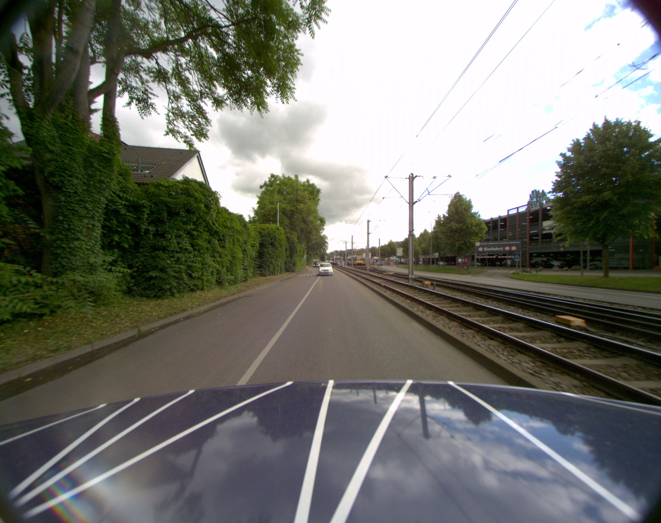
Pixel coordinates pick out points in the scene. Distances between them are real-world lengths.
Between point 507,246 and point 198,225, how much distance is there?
128 ft

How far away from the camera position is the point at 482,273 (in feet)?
107

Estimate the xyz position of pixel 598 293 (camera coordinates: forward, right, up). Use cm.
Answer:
(1372, 1576, -170)

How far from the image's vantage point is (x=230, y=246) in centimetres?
1202

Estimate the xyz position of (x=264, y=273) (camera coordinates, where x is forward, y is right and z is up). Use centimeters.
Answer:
(2035, -588, -81)

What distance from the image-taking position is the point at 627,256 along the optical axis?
32.1 m

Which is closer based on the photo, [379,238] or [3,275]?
[3,275]

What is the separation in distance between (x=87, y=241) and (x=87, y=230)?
25cm

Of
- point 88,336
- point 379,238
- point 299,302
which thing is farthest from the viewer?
point 379,238

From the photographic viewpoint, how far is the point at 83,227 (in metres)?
5.57

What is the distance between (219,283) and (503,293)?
13.5 metres

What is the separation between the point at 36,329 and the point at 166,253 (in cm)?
410

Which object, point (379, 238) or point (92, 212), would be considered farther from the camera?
point (379, 238)

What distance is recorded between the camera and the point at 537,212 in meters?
43.8

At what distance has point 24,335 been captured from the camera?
4.56 metres

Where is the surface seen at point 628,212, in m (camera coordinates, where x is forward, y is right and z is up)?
(15.86, 20.30, 3.55)

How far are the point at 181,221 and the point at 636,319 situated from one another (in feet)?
45.8

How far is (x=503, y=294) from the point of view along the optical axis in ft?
34.4

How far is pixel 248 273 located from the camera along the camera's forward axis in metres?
15.0

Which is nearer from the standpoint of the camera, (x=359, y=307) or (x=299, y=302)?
(x=359, y=307)

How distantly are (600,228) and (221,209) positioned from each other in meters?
25.7

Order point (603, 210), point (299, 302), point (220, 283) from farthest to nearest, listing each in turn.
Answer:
point (603, 210) → point (220, 283) → point (299, 302)

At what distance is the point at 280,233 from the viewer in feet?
69.2
